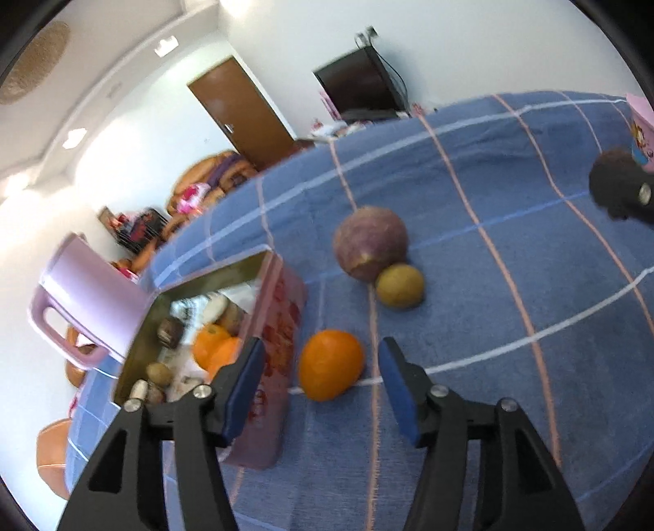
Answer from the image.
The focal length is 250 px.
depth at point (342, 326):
16.2 centimetres
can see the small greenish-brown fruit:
Yep
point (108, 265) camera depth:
30.6 centimetres
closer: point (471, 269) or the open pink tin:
Point (471, 269)
